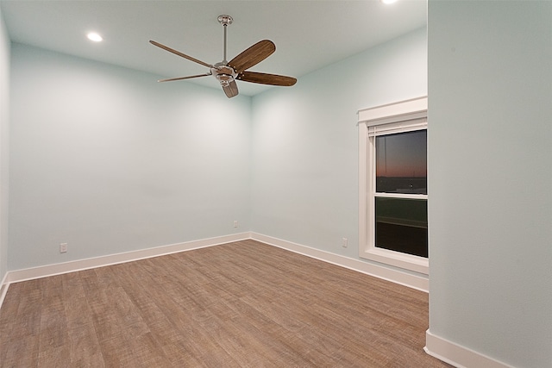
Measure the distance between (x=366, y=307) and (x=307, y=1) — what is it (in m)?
2.94

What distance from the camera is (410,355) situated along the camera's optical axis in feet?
6.02

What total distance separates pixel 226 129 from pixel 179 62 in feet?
5.12

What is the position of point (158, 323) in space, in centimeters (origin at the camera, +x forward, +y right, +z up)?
(225, -101, -120)

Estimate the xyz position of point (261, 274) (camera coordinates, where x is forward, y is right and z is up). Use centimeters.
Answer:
(339, -18, -117)

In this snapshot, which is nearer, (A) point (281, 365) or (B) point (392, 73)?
(A) point (281, 365)

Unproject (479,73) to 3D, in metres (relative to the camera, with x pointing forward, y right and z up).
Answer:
(1.66, 1.29, 0.70)

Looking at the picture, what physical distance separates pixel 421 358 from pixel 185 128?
14.3 ft

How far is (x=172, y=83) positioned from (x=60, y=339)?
372 cm

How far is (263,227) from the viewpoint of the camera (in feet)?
16.9

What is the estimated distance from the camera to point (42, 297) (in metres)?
2.75

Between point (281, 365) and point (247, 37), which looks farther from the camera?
point (247, 37)

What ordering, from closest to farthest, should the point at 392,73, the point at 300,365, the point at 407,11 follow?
the point at 300,365, the point at 407,11, the point at 392,73

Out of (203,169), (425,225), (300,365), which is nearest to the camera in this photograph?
(300,365)

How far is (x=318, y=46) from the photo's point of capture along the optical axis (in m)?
3.29

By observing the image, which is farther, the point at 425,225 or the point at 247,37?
the point at 425,225

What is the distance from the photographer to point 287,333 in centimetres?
210

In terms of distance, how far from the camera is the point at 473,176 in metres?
1.68

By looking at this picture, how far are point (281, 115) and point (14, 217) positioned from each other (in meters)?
3.98

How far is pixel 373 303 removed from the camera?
2.59 meters

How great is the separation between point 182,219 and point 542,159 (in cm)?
443

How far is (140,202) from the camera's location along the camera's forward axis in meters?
4.10

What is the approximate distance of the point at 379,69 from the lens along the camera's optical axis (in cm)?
329
